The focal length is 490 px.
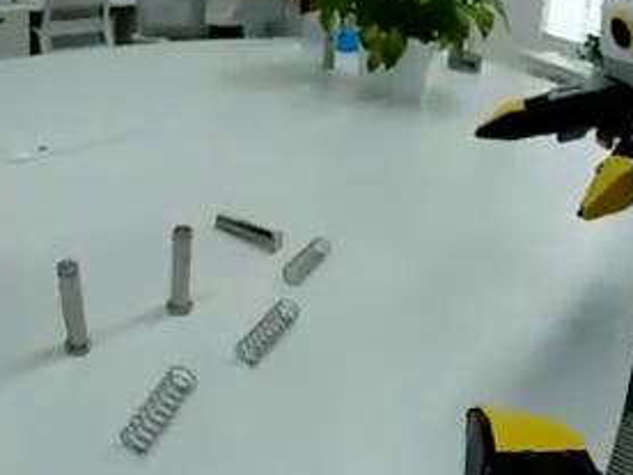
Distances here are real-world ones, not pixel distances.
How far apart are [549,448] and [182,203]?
0.381 meters

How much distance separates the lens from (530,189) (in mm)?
600

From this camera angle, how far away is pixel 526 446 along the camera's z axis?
92 millimetres

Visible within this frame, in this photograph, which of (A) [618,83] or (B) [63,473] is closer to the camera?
(B) [63,473]

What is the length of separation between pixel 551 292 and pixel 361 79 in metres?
0.680

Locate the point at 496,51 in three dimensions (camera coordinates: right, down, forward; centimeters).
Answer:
(213.0, -202.1, 498.8)

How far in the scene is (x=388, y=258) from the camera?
0.397 metres

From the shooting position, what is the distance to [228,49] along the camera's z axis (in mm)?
1197

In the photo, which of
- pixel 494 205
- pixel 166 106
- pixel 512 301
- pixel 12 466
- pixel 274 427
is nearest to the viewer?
pixel 12 466

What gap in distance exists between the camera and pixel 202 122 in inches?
24.72

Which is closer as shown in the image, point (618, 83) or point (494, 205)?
point (618, 83)

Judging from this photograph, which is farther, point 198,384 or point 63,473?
point 198,384

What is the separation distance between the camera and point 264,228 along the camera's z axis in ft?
1.266

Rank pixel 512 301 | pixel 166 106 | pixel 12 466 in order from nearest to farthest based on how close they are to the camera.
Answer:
1. pixel 12 466
2. pixel 512 301
3. pixel 166 106

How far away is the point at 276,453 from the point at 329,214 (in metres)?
0.261

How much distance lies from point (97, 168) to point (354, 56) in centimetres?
94.3

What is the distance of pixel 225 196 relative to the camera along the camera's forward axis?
0.446 meters

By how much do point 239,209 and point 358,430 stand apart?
24.5 cm

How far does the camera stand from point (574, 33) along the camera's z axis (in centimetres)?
455.0

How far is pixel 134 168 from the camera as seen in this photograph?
0.470 meters

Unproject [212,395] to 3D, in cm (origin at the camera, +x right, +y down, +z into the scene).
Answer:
(-5.2, 8.5, 24.3)

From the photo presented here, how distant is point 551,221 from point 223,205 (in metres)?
0.369

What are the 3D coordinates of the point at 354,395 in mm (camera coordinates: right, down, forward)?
(23, 88, 262)
